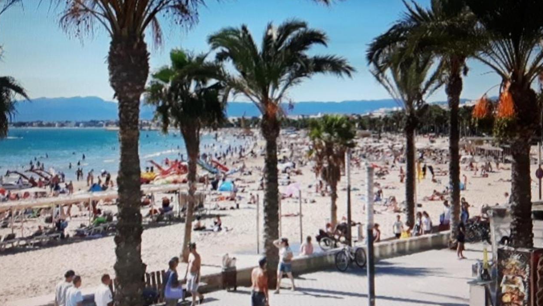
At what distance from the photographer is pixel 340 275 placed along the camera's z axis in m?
16.2

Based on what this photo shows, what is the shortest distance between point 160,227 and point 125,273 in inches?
913

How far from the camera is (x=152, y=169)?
57796mm

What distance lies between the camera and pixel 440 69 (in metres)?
20.2

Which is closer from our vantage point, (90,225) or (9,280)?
(9,280)

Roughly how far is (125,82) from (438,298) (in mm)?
9373

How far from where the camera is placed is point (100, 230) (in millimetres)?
28013

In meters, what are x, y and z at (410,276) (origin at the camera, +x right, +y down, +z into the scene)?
(3.47, 3.07, 16.02)

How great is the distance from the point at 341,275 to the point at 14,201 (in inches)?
964

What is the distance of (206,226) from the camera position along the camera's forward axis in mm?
30302

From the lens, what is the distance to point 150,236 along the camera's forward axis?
89.0 feet

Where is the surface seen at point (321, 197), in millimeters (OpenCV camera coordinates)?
(3398, 2972, 42958)

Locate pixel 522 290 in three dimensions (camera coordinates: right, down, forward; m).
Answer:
(4.32, 2.36, 11.18)

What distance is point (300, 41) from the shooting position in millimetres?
15395

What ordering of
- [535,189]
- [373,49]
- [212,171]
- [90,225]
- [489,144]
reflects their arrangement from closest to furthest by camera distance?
1. [373,49]
2. [90,225]
3. [535,189]
4. [212,171]
5. [489,144]

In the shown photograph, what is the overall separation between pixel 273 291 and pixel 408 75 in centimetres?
1072

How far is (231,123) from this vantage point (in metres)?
20.5

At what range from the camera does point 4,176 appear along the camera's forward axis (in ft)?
209

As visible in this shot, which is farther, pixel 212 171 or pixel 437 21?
pixel 212 171

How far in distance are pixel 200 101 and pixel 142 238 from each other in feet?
34.8

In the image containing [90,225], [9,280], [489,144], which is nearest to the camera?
[9,280]

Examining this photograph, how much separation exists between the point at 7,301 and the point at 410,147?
14.1m

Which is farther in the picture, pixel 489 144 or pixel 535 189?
pixel 489 144
